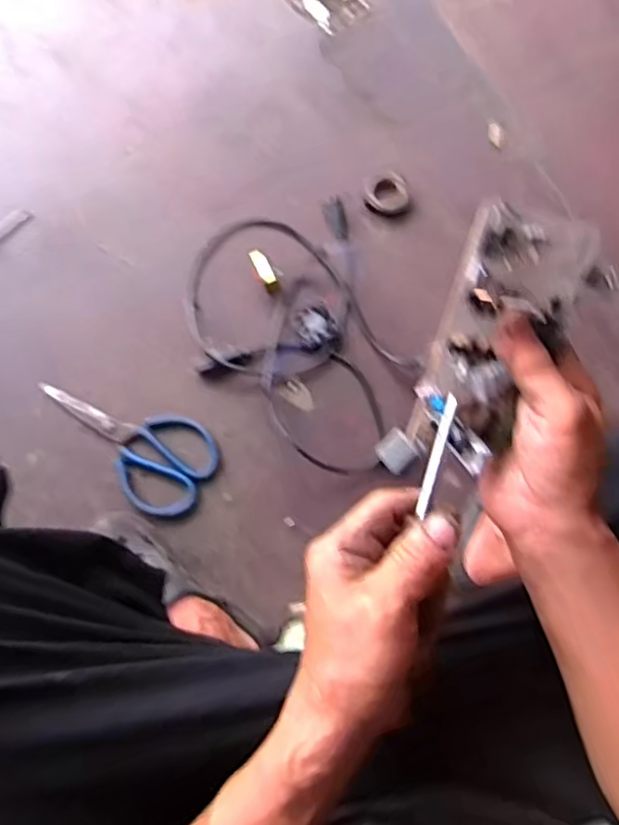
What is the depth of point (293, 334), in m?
0.790
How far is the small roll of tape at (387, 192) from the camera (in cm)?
87.4
